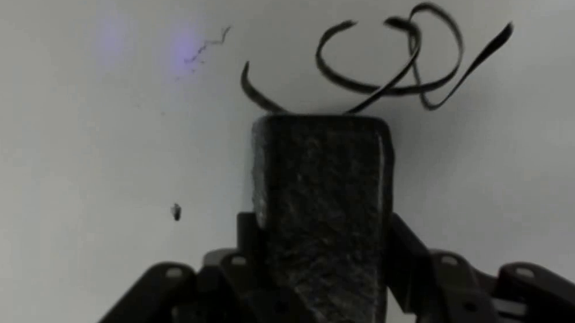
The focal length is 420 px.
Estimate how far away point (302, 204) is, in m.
0.146
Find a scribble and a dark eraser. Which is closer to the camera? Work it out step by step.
Scribble: at (192, 59), depth ≈ 18.3 cm
Dark eraser: at (323, 163), depth ≈ 14.6 cm
Compare the depths: 14.6 < 18.3
Answer: dark eraser
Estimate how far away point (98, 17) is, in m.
0.176
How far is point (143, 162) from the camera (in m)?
0.184
